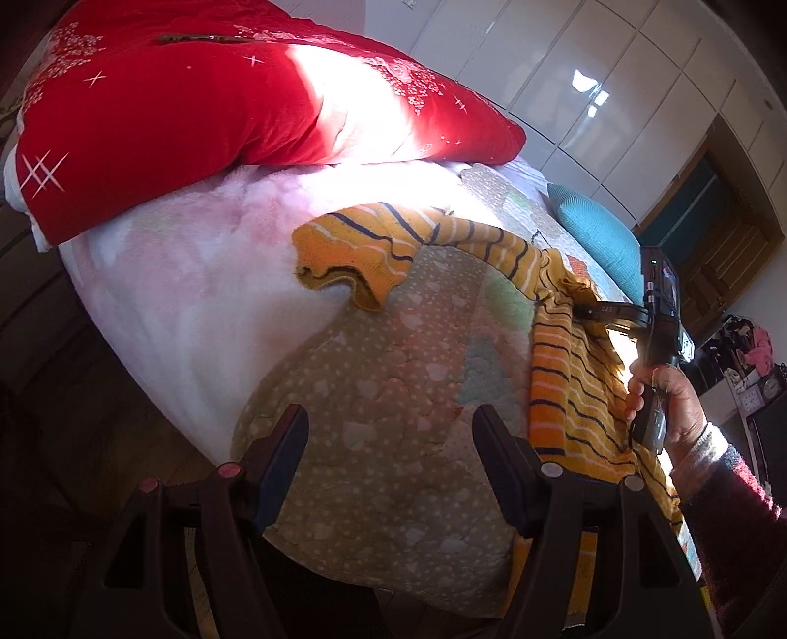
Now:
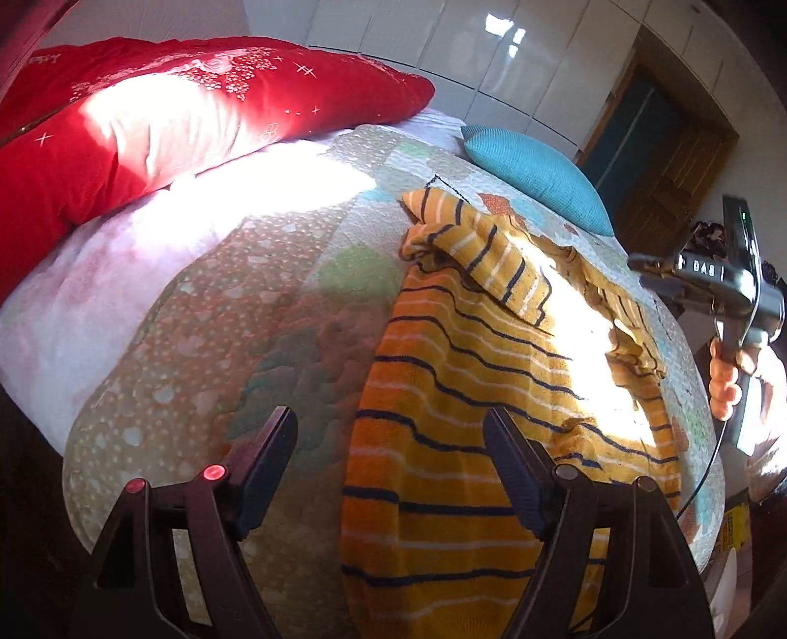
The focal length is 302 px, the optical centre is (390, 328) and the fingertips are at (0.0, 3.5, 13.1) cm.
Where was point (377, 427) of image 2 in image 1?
[551, 410]
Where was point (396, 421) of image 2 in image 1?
[559, 409]
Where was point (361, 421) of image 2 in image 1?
[538, 406]
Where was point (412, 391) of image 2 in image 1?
[564, 394]
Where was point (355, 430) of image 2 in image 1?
[533, 411]
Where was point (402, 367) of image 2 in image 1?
[556, 377]
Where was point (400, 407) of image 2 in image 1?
[560, 401]
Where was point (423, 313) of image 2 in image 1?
[559, 343]
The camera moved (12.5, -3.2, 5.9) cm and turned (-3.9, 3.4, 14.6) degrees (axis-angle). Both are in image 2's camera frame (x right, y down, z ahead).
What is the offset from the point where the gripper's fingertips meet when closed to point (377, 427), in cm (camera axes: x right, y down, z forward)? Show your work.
Same point in image 1: (551, 410)
Lens distortion: too large to triangulate
Depth by eye ≈ 14.9 cm
Right of the camera ≈ -0.7 cm
Down from the camera ≈ 5.1 cm
From the fingertips = (right, down, depth) − fingertips = (-0.7, 5.1, 14.9) − (0.0, 3.5, 13.1) = (-0.7, 1.6, 1.8) cm
Would the fingertips close on that exact spot? no
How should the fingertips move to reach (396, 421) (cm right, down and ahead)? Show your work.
Same point in image 1: (559, 409)
Lens distortion: too large to triangulate
Depth by eye ≈ 15.1 cm
Right of the camera ≈ 0.3 cm
Down from the camera ≈ 4.8 cm
From the fingertips = (right, down, depth) − fingertips = (0.3, 4.8, 15.1) − (0.0, 3.5, 13.1) = (0.3, 1.3, 2.0) cm
Would the fingertips close on that exact spot? no
